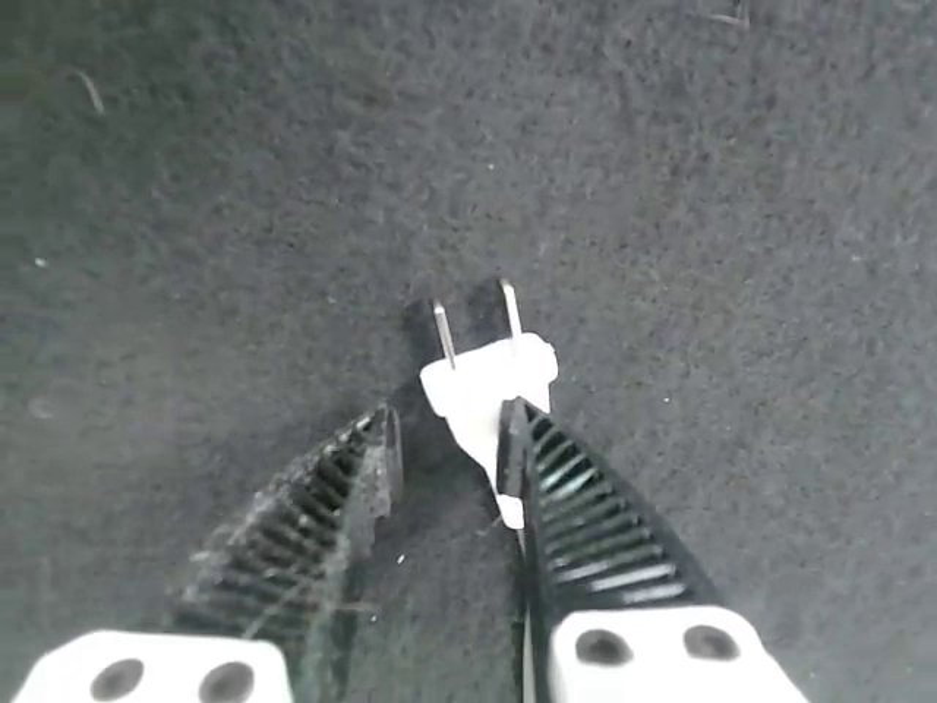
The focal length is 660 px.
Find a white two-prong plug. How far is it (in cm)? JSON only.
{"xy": [466, 384], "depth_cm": 12.5}
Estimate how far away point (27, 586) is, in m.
0.126
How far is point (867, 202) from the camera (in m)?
0.131
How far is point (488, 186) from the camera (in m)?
0.115
